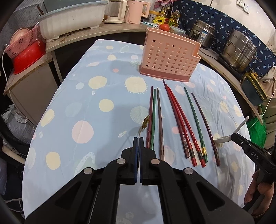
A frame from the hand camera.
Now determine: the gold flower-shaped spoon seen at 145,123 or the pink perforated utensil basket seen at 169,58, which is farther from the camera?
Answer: the pink perforated utensil basket
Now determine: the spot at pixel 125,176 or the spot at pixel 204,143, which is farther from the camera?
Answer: the spot at pixel 204,143
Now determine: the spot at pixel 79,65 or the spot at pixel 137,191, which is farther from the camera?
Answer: the spot at pixel 79,65
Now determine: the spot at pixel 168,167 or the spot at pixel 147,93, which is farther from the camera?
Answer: the spot at pixel 147,93
